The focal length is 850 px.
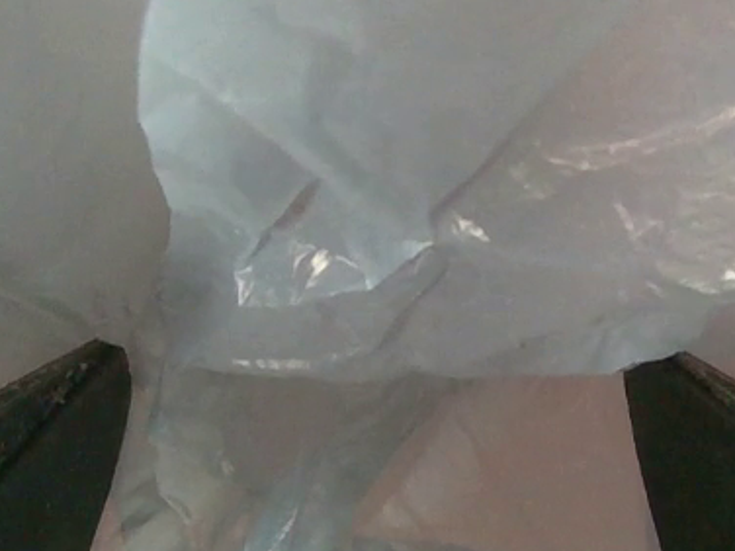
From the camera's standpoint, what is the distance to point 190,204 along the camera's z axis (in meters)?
0.166

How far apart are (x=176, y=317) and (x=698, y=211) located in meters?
0.105

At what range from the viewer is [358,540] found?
159 mm

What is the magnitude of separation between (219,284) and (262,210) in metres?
0.017

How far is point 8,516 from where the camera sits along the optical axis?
105mm

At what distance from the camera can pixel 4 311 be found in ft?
0.550

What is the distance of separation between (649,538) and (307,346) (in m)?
0.074

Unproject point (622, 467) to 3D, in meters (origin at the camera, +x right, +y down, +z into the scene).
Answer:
(0.049, 0.037, 0.162)

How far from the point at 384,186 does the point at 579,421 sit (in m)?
0.060

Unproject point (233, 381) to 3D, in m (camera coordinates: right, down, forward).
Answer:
(-0.025, 0.020, 0.162)

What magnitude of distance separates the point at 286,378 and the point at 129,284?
0.036m

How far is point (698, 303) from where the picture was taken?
16.5 centimetres

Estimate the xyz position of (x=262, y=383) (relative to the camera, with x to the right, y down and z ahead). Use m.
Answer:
(-0.020, 0.020, 0.162)

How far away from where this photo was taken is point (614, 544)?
6.22 inches

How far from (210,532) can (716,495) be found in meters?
0.091

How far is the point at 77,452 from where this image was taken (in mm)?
126

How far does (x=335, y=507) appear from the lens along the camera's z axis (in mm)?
160

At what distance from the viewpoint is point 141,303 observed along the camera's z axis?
0.168 metres
